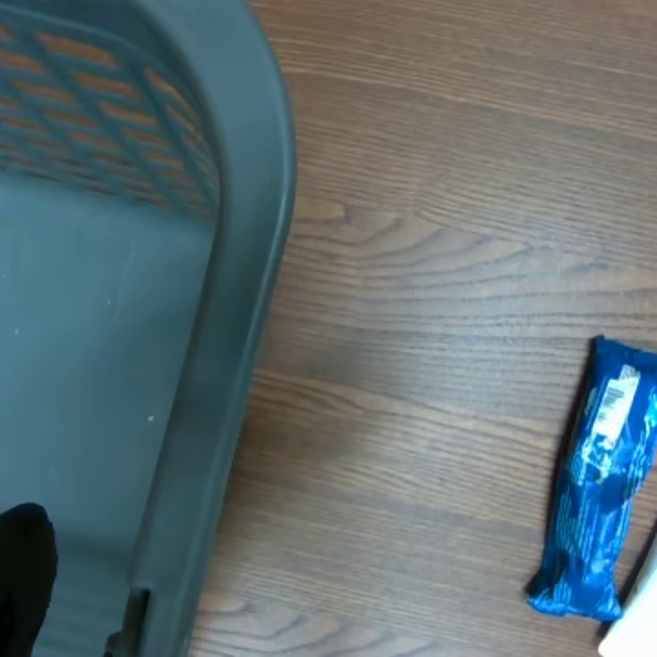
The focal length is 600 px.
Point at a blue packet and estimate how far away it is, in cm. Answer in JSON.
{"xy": [634, 385], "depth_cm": 38.4}
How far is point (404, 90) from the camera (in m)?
0.416
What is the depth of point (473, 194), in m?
0.415
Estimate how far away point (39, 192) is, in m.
0.379
